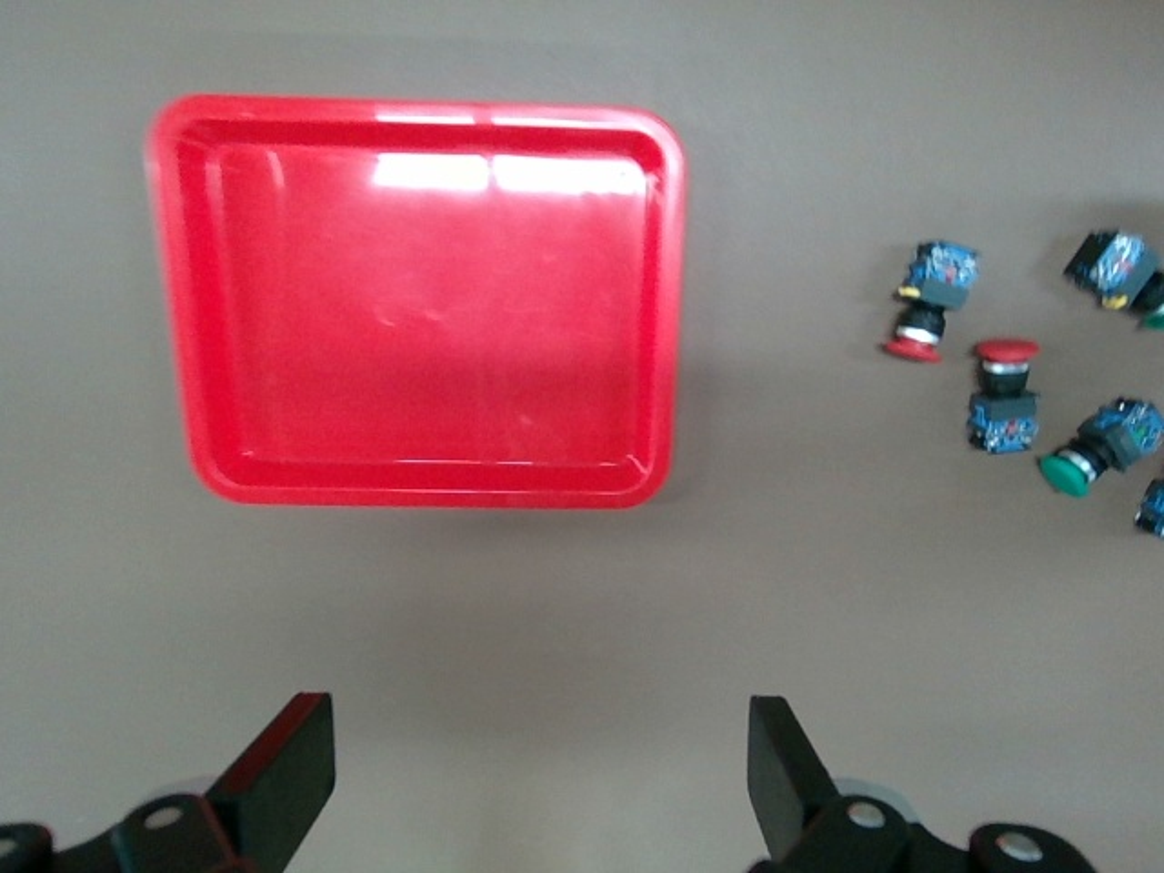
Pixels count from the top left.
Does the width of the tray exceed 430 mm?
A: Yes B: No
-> B
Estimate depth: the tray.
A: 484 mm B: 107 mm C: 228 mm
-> A
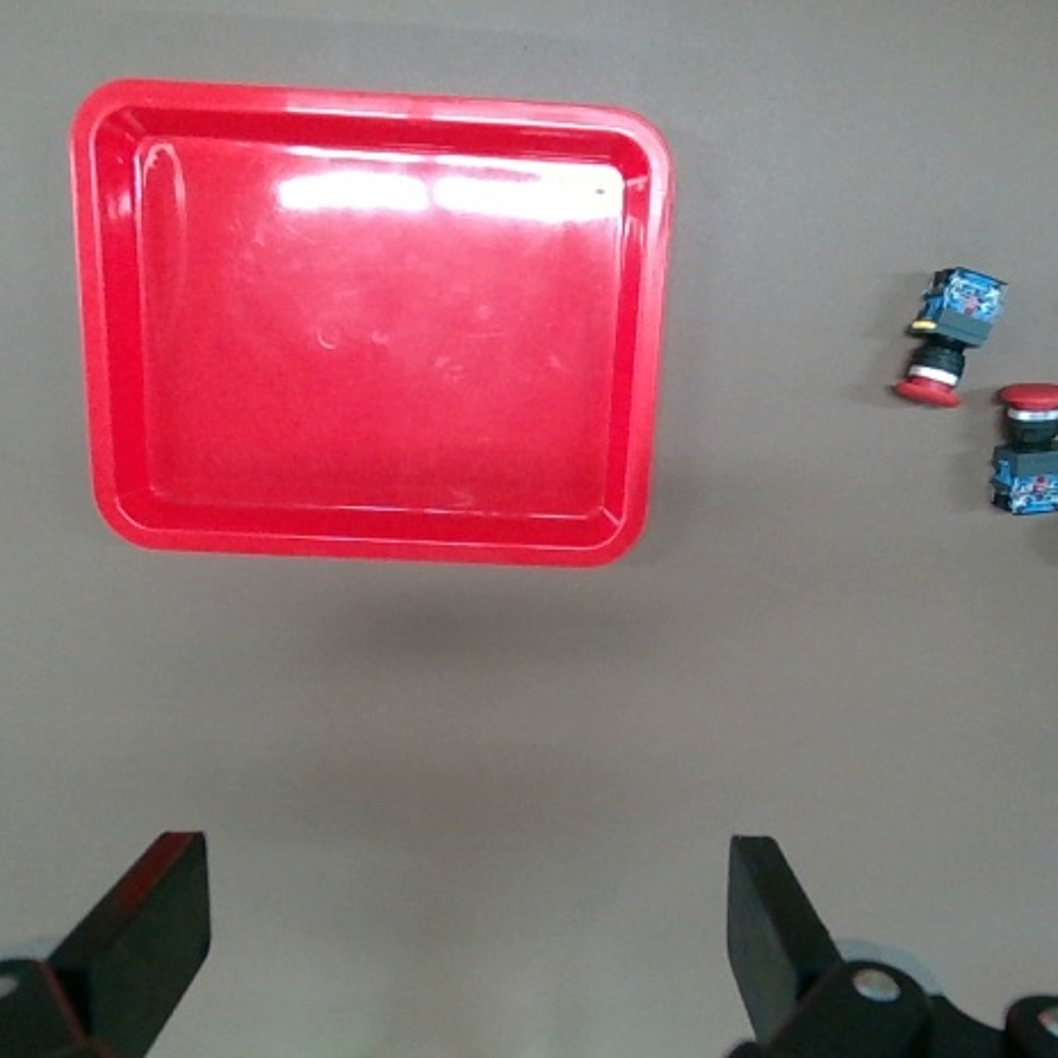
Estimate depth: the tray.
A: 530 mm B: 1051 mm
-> A
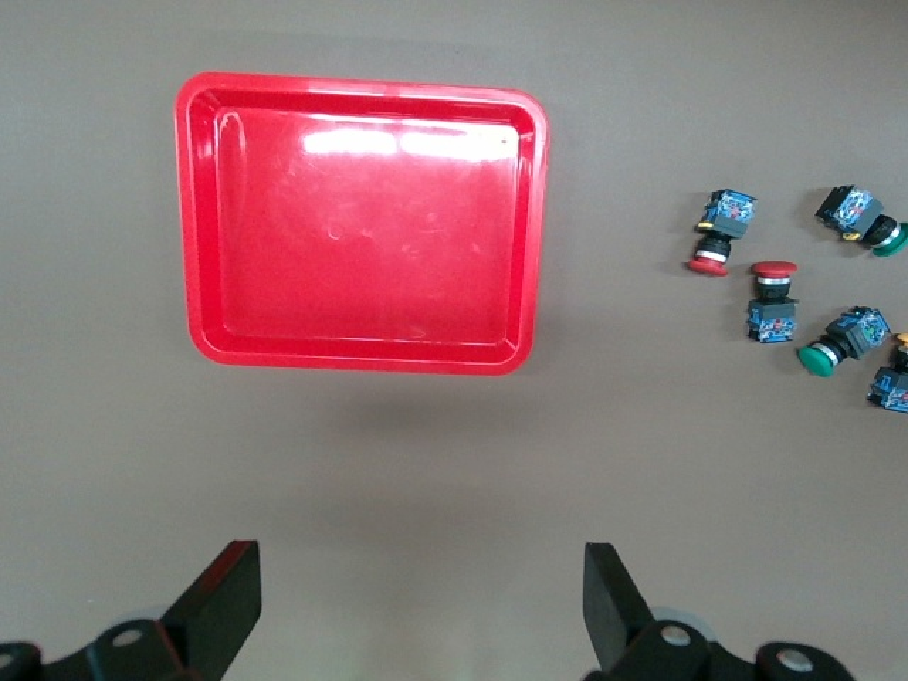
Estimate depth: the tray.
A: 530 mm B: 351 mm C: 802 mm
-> A
